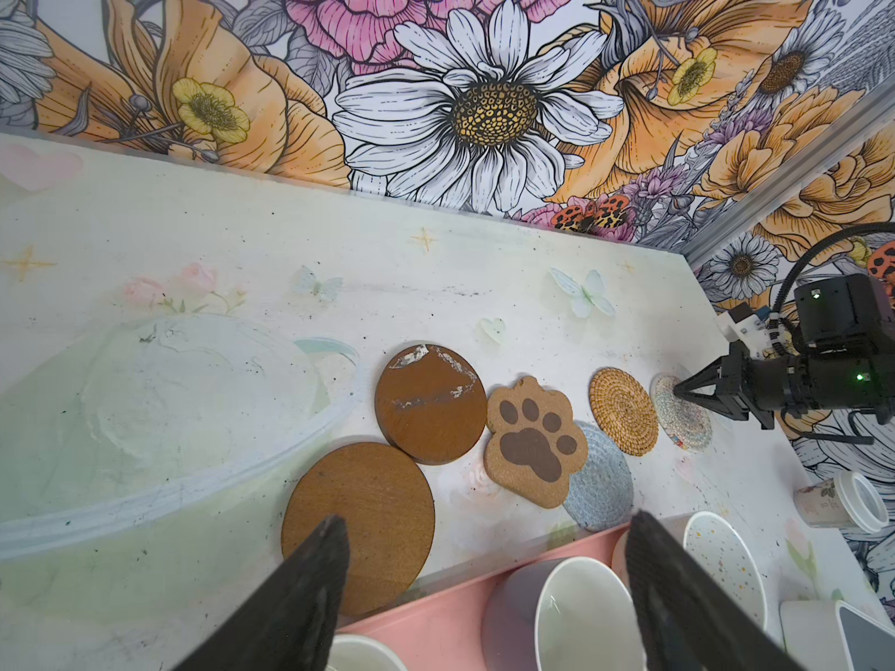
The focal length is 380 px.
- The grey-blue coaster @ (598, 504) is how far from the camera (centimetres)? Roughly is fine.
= 39
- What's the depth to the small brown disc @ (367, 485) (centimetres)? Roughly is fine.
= 30
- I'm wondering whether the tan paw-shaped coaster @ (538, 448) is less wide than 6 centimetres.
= No
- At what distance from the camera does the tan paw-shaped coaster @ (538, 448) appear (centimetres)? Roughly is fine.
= 39
